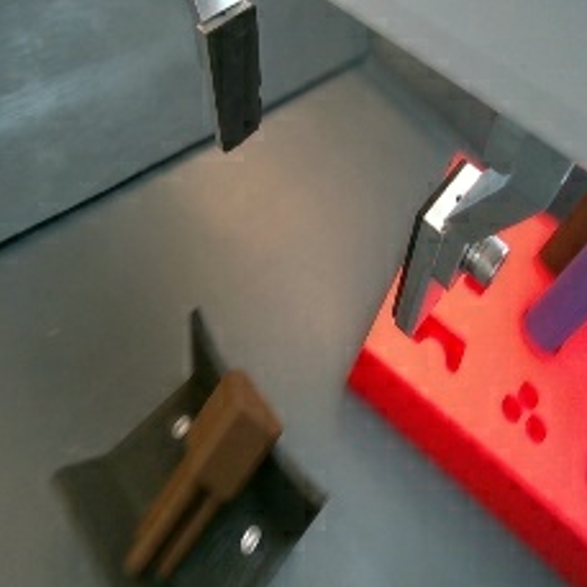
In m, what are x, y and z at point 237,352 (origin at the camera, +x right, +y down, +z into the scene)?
(-0.047, 0.037, 0.333)

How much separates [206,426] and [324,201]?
257 mm

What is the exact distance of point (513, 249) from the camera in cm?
37.9

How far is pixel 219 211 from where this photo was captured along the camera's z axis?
15.56 inches

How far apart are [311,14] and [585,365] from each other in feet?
1.40

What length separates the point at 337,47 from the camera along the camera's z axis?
53.8cm

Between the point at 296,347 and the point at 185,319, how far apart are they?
9.5 centimetres

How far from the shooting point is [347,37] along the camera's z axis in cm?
55.0

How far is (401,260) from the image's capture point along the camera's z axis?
41.4 centimetres

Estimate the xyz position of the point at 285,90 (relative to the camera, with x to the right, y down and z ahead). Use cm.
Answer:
(-0.9, -18.8, 49.1)

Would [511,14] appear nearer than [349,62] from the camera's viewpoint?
Yes

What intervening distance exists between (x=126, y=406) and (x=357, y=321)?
0.20 meters

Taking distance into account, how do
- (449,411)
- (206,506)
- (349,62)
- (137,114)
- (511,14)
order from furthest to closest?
(349,62) > (137,114) > (449,411) > (206,506) > (511,14)

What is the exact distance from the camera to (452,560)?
29.3 centimetres

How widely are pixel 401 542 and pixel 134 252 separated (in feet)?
0.92

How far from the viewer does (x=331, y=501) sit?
0.971ft

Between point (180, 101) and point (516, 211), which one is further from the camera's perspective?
point (180, 101)

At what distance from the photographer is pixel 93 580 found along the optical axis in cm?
24.8

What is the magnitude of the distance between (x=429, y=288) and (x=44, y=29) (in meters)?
0.37

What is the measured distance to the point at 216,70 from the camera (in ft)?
0.47

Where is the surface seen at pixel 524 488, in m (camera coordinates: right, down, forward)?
(0.162, 0.103, 0.278)

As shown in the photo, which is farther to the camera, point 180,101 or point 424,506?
point 180,101

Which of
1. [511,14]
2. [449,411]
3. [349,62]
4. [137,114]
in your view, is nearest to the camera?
[511,14]
